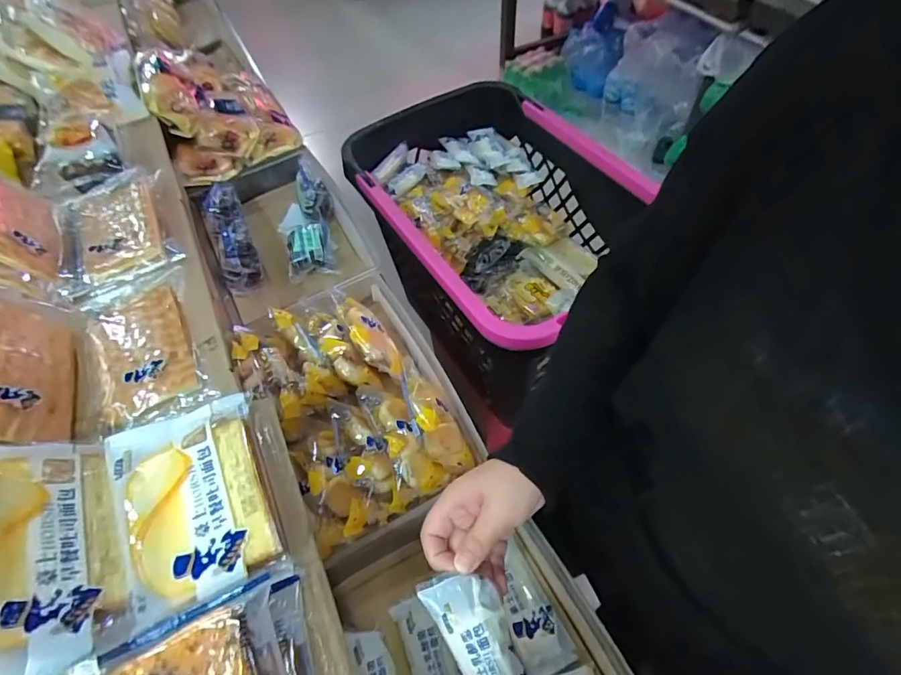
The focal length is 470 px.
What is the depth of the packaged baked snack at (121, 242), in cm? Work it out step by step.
Opposite edges: (61, 288), (182, 249)
Actual size ≈ 13.1 cm
Size in pixels = √((182 - 61)² + (288 - 249)²) = 127 px
Depth = focal length · actual size / size in pixels = 470 · 13.1 / 127 = 48.5 cm
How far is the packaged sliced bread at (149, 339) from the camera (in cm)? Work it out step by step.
Opposite edges: (124, 281), (163, 416)
Actual size ≈ 12.4 cm
Size in pixels = √((163 - 124)² + (416 - 281)²) = 141 px
Depth = focal length · actual size / size in pixels = 470 · 12.4 / 141 = 41.3 cm
